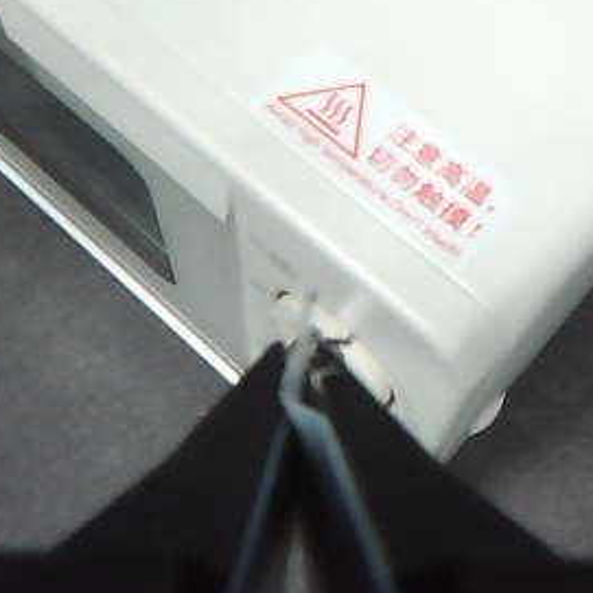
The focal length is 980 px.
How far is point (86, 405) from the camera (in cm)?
37.4
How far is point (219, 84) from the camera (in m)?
0.198
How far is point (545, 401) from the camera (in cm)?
37.7
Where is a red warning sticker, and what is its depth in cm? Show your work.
Location: (438, 195)
Edges: (283, 76), (488, 233)
Span in the image = √((488 - 283)² + (233 - 76)²) = 258 px
Actual span ≈ 5.1 cm
Depth = focal length × actual span / span in the image = 980 × 5.1 / 258 = 19.4 cm
